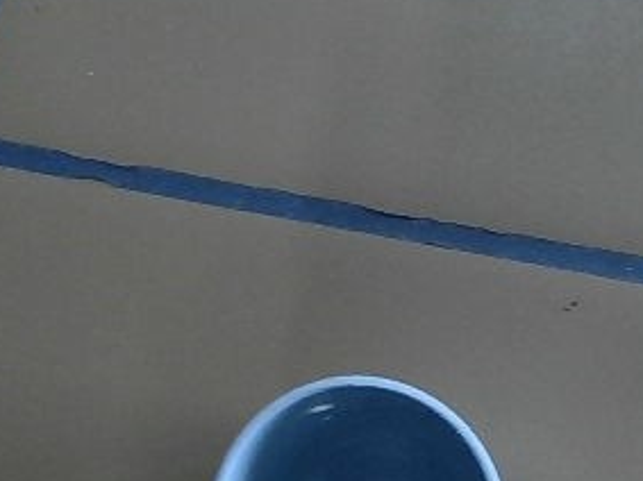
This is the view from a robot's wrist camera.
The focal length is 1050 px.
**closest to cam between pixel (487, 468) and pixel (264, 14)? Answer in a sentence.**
It's pixel (487, 468).

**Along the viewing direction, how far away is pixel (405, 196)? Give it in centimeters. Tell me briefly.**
39.0 centimetres from the camera.

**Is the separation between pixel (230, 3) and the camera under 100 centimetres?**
Yes

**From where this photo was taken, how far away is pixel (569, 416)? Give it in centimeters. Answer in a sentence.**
I'd say 36.6 centimetres.

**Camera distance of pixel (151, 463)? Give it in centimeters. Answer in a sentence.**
It's roughly 39.0 centimetres from the lens.

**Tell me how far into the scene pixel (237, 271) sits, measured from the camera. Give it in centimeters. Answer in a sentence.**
Pixel (237, 271) sits about 39.7 centimetres away.

